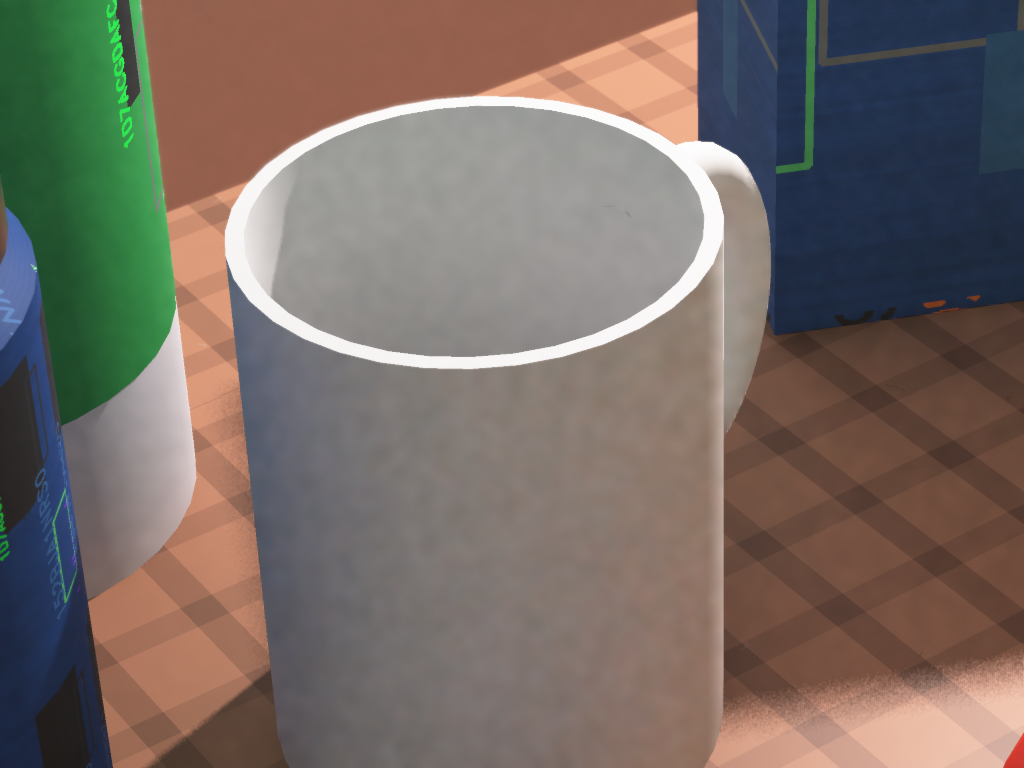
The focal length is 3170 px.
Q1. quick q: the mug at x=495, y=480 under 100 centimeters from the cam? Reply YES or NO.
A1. YES

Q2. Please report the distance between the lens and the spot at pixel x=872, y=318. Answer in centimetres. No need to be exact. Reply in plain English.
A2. 65 centimeters from the camera.

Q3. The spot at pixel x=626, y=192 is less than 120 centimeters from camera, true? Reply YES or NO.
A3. YES

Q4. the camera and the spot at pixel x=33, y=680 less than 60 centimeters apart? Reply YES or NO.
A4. YES

